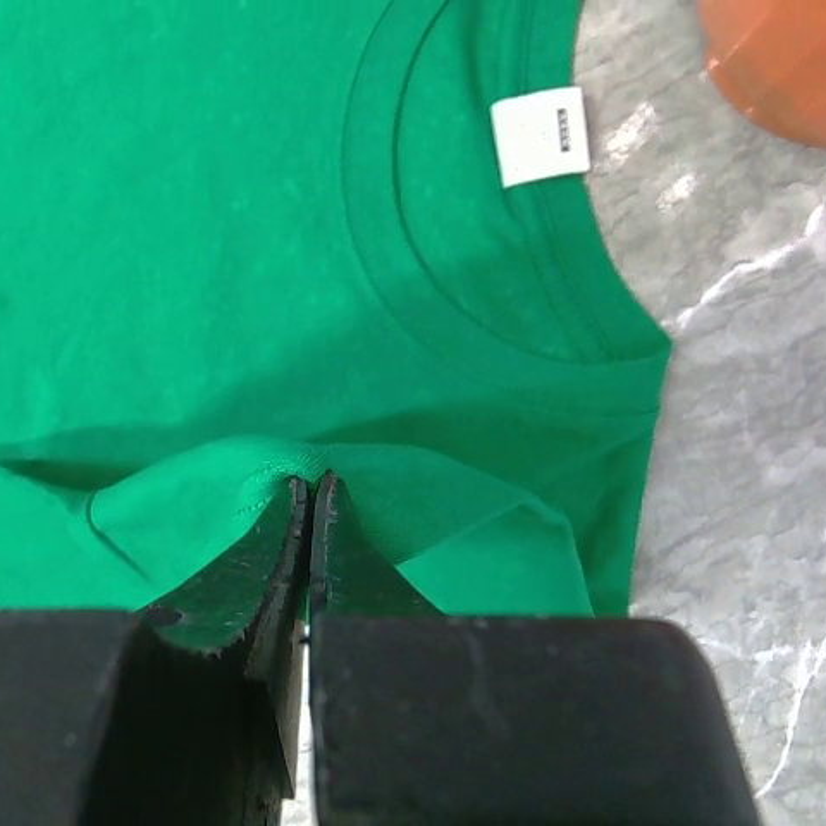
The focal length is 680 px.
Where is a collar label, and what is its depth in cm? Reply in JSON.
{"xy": [541, 135], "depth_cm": 24.1}
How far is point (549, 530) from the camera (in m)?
0.241
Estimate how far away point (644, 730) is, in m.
0.030
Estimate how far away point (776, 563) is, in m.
0.251
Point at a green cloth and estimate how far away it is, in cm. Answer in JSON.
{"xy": [119, 226], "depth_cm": 28.0}
